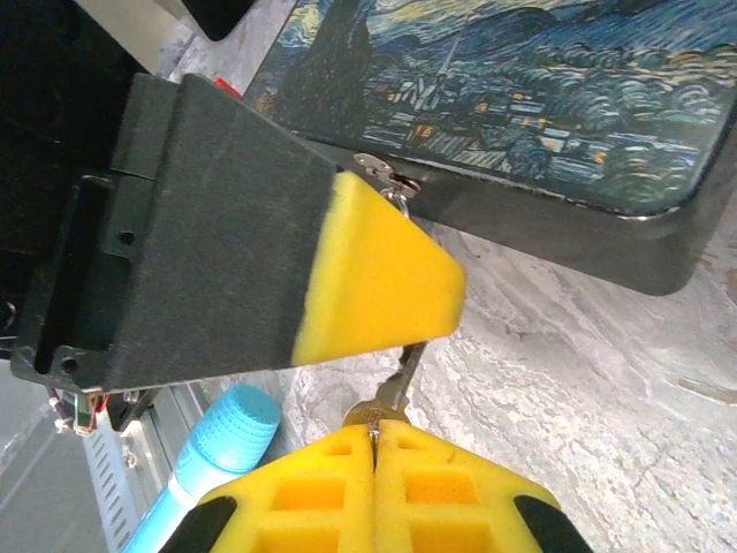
Pixel [437, 123] sits 179 millimeters from the camera.
Pixel [234, 295] has a depth from the camera of 75 millimeters.
Pixel [43, 486] is at a depth of 422 millimeters.
The picture puts pixel [301, 235] at a depth of 75 millimeters.
Of the pair pixel [311, 125] and pixel [674, 168], the one farther out is pixel [311, 125].
The range from the camera to pixel [74, 391] is 82 millimeters.
